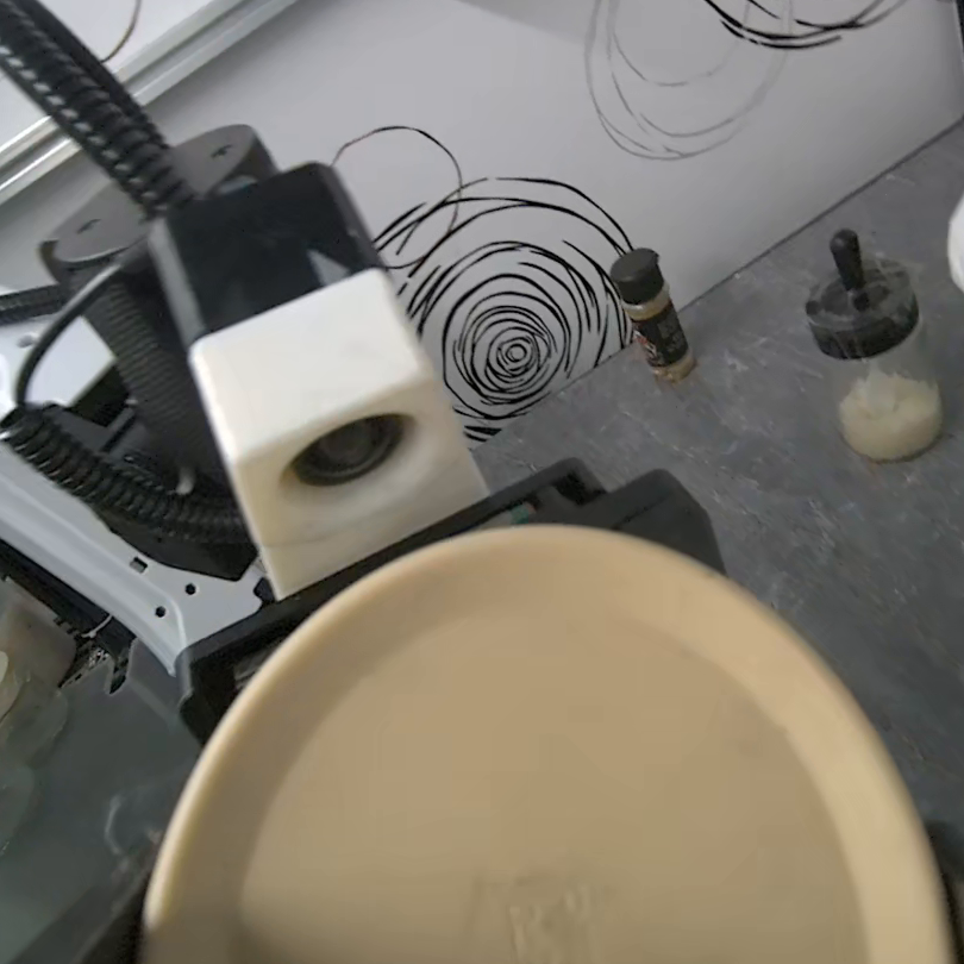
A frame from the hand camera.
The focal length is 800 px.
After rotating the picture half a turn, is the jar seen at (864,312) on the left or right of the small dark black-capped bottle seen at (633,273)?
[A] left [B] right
A
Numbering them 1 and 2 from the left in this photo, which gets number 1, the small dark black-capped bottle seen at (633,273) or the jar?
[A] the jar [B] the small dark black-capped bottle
B
